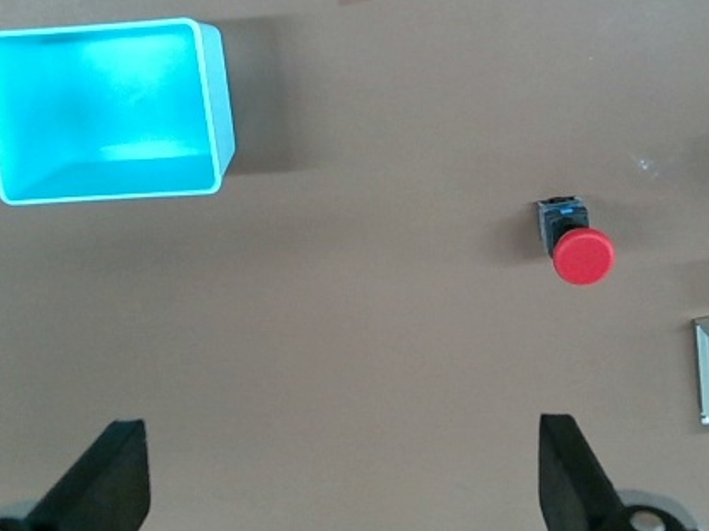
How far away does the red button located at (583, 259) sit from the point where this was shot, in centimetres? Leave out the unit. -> 42.2
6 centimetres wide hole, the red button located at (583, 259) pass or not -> Yes
